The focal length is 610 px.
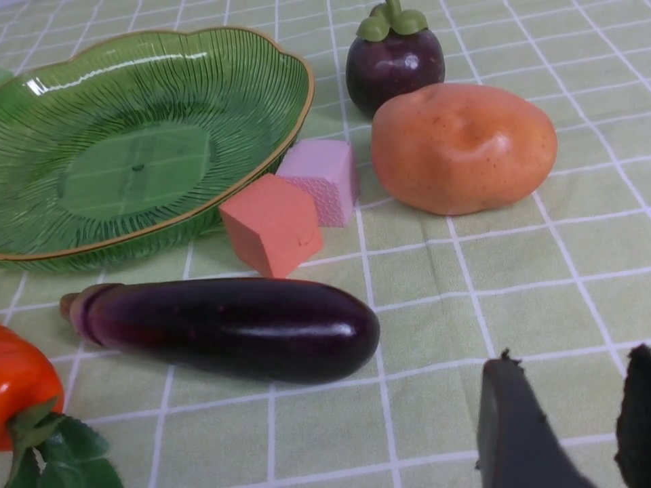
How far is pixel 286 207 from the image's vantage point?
30.1 centimetres

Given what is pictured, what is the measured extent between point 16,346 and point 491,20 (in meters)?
0.408

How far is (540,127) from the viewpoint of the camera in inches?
11.77

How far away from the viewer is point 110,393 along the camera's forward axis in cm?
28.1

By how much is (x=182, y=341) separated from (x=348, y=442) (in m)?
0.080

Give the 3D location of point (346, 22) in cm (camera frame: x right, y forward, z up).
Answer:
(1.8, 53.0, 18.9)

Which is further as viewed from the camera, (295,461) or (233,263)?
(233,263)

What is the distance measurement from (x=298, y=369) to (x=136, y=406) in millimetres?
81

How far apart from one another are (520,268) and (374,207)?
0.294ft

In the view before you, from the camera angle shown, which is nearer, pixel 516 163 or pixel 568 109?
pixel 516 163

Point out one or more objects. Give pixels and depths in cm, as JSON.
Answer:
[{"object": "eggplant", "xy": [223, 327], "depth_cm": 24.9}]

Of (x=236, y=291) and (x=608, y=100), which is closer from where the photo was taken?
(x=236, y=291)

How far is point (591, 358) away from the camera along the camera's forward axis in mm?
252

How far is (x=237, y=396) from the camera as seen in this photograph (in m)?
0.267

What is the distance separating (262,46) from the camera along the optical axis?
44.0 cm

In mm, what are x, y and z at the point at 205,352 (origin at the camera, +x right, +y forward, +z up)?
(-50, 254, -45)

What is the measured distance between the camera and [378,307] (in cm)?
29.1

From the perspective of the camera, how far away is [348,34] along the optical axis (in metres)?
0.513
